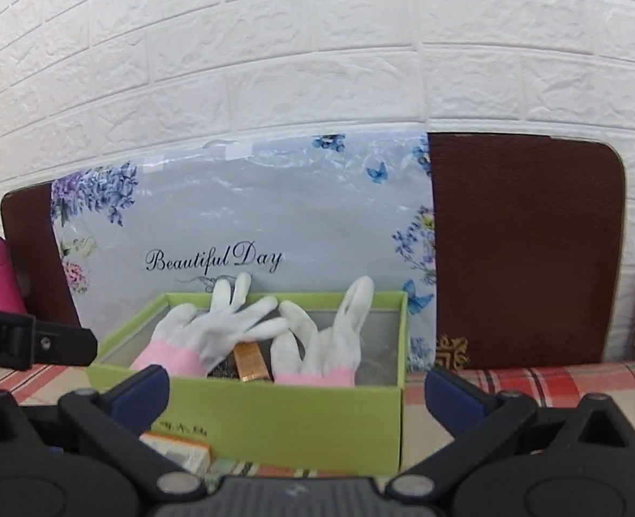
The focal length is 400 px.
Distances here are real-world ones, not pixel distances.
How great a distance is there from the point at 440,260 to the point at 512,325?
0.353 ft

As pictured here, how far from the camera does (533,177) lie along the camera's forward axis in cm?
33.8

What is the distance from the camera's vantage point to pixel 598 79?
0.31 m

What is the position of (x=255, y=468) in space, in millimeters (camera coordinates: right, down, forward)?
(-49, 171, 293)

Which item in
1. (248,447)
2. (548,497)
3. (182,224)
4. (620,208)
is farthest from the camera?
(182,224)

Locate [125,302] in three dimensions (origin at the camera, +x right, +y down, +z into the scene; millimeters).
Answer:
(-250, 57, 479)

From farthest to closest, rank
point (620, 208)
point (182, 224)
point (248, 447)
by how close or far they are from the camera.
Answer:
point (182, 224), point (620, 208), point (248, 447)

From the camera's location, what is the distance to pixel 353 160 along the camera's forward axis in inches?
14.57

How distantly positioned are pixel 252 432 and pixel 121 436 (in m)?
0.24

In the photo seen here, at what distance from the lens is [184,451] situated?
289 mm

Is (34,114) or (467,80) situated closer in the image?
(467,80)

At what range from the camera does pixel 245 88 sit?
39.3 cm

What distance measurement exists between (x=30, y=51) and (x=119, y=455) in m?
0.65

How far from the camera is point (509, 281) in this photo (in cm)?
36.9

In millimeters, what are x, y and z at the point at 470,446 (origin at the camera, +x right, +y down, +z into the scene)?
(30, 36, 67)

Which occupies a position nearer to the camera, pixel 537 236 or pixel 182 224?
pixel 537 236

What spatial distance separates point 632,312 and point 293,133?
441 mm

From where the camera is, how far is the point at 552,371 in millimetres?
361

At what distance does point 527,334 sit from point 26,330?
42.5 cm

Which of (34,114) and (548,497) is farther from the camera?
(34,114)

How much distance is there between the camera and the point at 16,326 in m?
0.11

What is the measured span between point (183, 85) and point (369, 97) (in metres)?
0.21

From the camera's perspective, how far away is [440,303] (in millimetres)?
393
